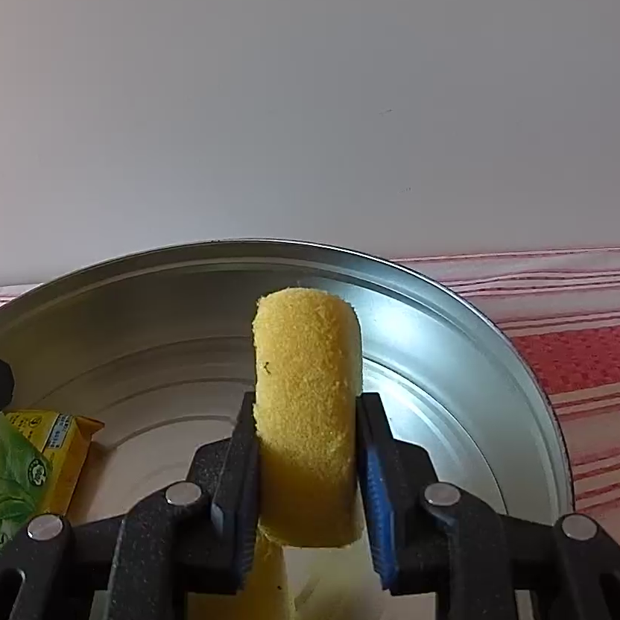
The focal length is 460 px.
[request] Not the length, the width: how wide is the yellow sponge near x=303, y=331? No need to be exact. Spell it out.
[reply] one inch
[request] Which is further into the scene, the yellow sponge near x=303, y=331 or the yellow packet near x=59, y=435?
[reply] the yellow packet
[request] Please give distance of the yellow packet near x=59, y=435 from the yellow sponge near x=303, y=331. No need to be exact. Spell it out.
[reply] six inches
